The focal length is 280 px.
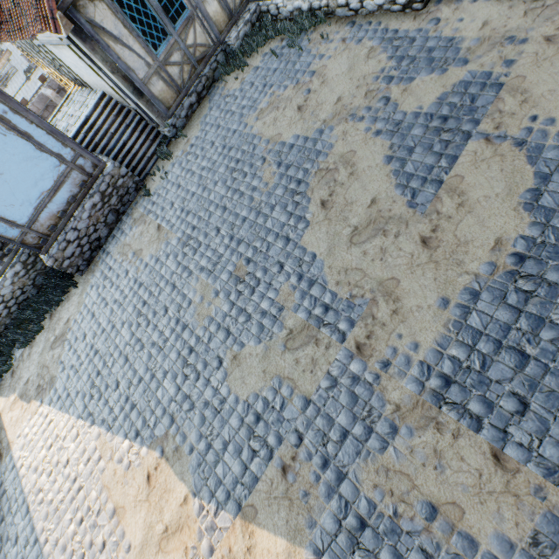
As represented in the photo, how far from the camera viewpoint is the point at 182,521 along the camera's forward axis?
475cm

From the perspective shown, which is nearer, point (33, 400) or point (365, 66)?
point (365, 66)

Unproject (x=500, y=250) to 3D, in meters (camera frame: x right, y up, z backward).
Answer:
(3.17, 0.42, -4.01)

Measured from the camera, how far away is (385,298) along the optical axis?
4473 millimetres

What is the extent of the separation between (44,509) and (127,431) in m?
2.73

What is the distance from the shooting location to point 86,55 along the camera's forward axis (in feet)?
21.4

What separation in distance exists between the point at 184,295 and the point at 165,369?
1.63m

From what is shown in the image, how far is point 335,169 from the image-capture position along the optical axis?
5.66 m

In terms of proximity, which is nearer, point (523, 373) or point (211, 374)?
point (523, 373)

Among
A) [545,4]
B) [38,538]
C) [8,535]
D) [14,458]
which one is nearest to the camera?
[545,4]

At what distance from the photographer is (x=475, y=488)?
336cm

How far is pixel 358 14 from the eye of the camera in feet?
22.2

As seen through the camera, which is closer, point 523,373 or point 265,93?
point 523,373

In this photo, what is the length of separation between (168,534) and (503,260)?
6923 millimetres

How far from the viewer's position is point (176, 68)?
779 cm

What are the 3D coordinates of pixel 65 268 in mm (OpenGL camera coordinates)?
(-6035, 309, -7898)

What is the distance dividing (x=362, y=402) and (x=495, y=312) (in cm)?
223

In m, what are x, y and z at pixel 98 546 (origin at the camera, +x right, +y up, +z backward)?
(-3.43, -5.05, -5.29)

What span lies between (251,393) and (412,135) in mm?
5534

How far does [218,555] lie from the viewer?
434cm

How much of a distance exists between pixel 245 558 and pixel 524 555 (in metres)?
3.55

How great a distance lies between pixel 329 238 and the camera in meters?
5.23

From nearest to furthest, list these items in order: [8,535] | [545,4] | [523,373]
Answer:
1. [523,373]
2. [545,4]
3. [8,535]
